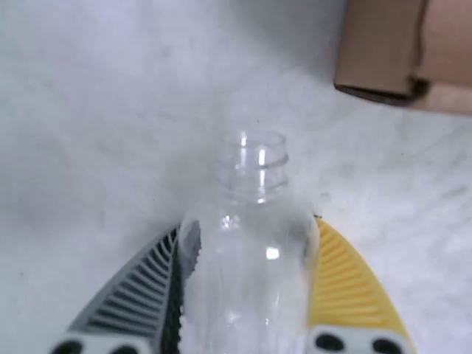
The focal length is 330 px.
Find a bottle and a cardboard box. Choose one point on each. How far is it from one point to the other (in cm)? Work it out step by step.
Bottle: pixel (248, 239), depth ≈ 12.7 cm
Cardboard box: pixel (405, 49), depth ≈ 5.9 cm
Difference in the image plane ≈ 5.3 cm
Depth difference = 12.7 − 5.9 = 6.8 cm
Total distance = √(difference in the image plane² + depth difference²) = √(5.3² + 6.8²) = 8.6 cm
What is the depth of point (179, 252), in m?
0.14
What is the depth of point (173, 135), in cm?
11.6
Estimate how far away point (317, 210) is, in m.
0.12
